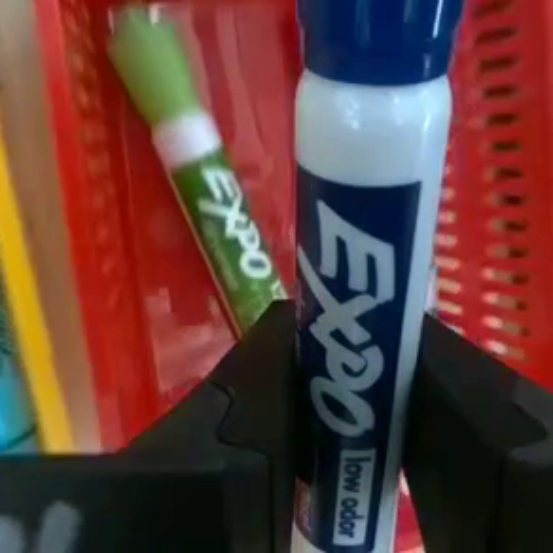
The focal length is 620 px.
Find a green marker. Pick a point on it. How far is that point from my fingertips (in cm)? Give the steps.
Where the fingertips would meet: pixel (341, 320), depth ≈ 10.9 cm
Green marker: pixel (142, 50), depth ≈ 14.9 cm
Ahead = object depth − fingertip depth = 14.9 − 10.9 = 4.0 cm
Right of the fingertips ≈ -4.4 cm
Down from the fingertips ≈ -5.9 cm
Straight-line distance = √(ahead² + right² + down²) = √(4.0² + (-4.4)² + (-5.9)²) = 8.4 cm
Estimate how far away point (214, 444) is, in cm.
6.0
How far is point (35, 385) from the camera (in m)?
0.113
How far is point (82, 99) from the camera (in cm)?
12.5
